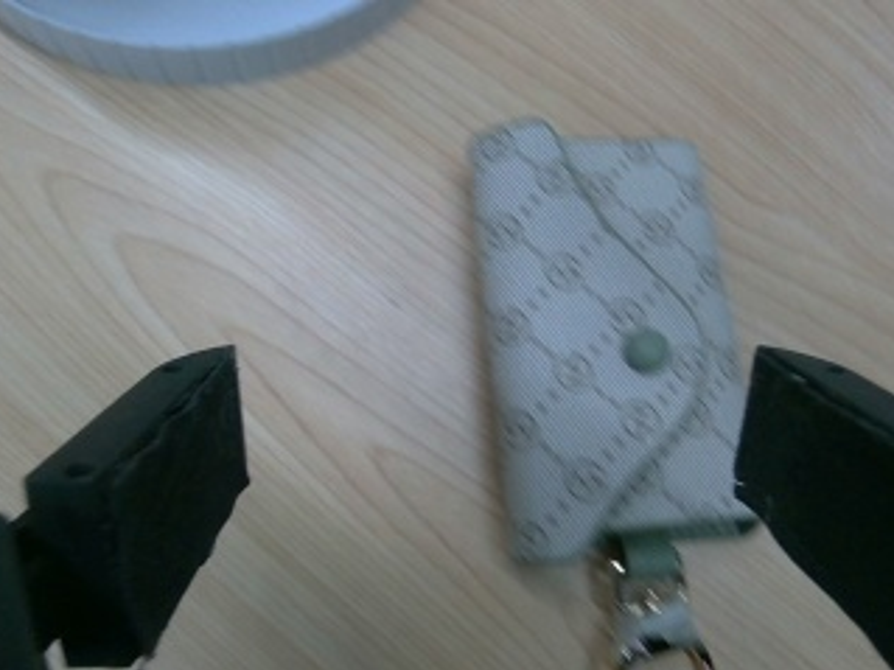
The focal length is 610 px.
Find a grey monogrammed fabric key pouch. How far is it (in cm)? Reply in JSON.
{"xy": [620, 393], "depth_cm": 13.5}
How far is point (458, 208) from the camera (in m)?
0.17
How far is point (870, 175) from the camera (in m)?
0.19
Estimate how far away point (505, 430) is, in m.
0.14
